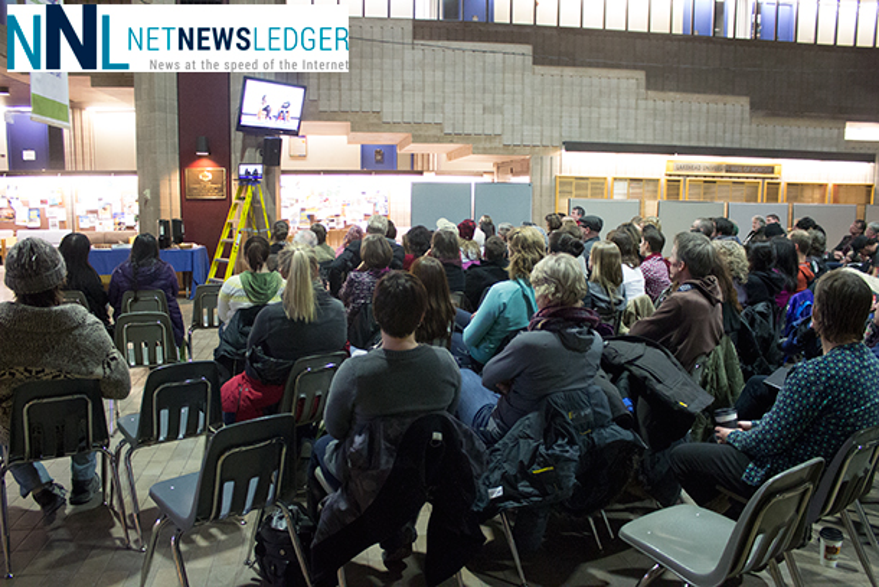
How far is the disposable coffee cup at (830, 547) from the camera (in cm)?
290.0
